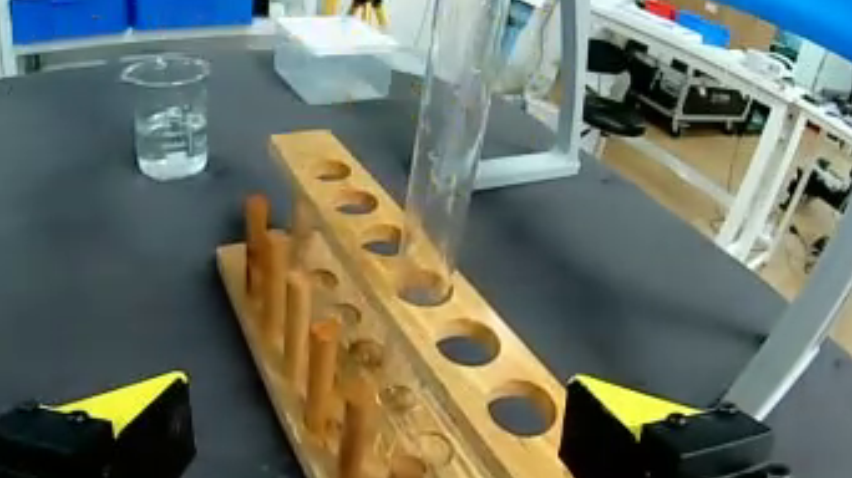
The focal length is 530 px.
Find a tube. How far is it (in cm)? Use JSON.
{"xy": [467, 1], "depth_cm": 13.8}
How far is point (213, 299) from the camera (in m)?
0.288
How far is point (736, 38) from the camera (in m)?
2.598
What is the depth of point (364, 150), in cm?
47.1
